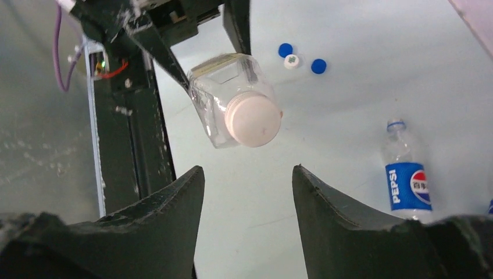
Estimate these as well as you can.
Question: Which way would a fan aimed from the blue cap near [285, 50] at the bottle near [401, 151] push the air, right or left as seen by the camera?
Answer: Right

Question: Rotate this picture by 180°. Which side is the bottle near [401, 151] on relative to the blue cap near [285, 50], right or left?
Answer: Left

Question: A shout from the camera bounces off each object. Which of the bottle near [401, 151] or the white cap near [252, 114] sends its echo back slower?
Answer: The bottle

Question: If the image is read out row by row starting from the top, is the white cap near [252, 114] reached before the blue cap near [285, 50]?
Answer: No

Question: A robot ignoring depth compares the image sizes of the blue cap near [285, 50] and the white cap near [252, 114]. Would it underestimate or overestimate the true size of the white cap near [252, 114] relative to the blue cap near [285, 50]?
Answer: Overestimate

